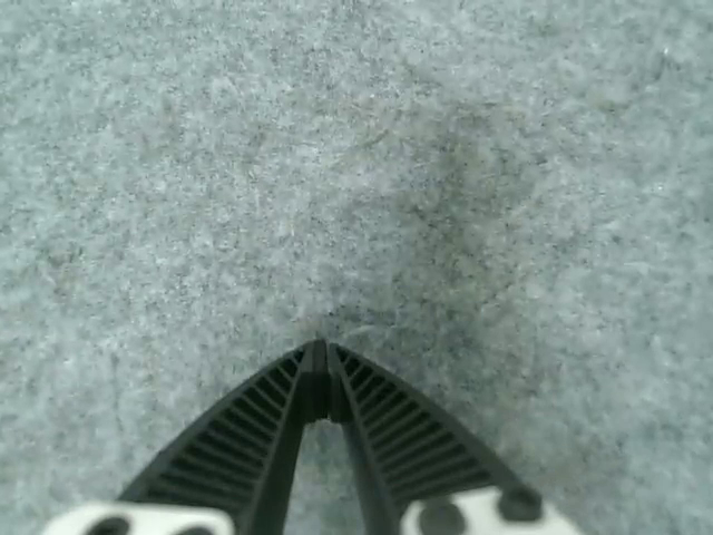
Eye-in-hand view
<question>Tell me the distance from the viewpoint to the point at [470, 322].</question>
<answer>14.8 cm.</answer>
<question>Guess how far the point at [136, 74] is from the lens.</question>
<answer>15.8 cm.</answer>
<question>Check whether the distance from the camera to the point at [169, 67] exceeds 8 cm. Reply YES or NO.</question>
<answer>YES.</answer>
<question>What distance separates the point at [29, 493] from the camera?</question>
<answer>14.8 cm.</answer>
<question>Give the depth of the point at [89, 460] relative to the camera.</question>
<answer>14.8 cm.</answer>
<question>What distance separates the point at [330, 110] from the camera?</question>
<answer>15.7 cm.</answer>
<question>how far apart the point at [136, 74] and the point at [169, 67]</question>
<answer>1.0 cm.</answer>
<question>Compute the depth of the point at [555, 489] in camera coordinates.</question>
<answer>14.4 cm.</answer>
